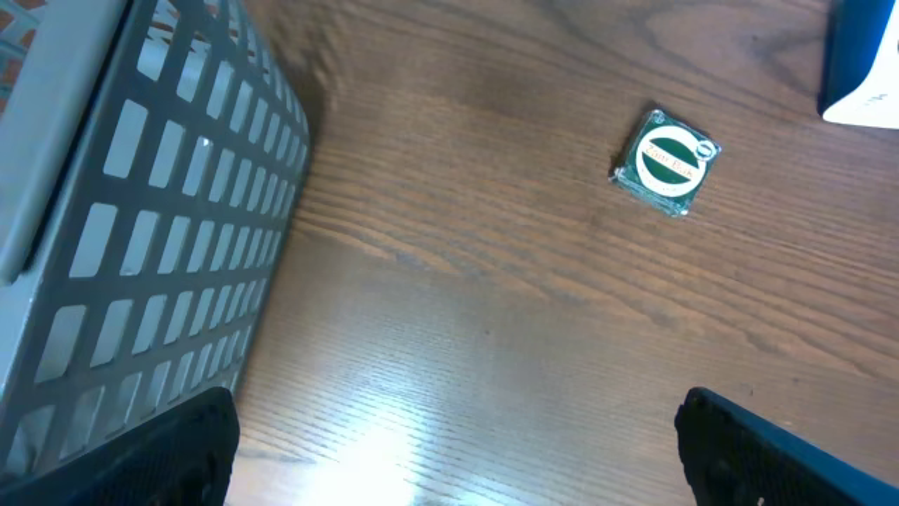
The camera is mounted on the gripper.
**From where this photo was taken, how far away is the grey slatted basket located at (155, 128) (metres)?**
0.169 metres.

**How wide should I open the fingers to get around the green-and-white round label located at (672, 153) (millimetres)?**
56 millimetres.

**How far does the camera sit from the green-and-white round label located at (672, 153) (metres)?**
0.357 metres.

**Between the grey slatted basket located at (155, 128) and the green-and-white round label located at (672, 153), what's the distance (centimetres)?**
34.2 centimetres.

